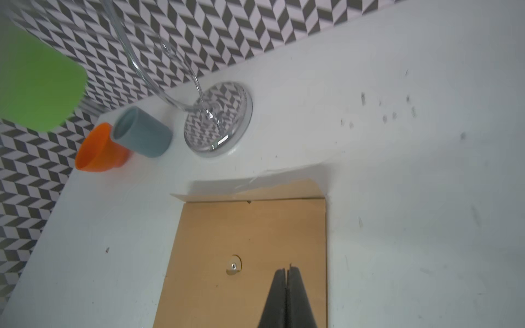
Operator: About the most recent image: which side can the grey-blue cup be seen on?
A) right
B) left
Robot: B)
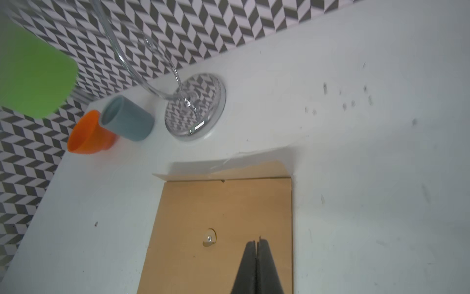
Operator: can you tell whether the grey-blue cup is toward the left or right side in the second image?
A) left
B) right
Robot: A)
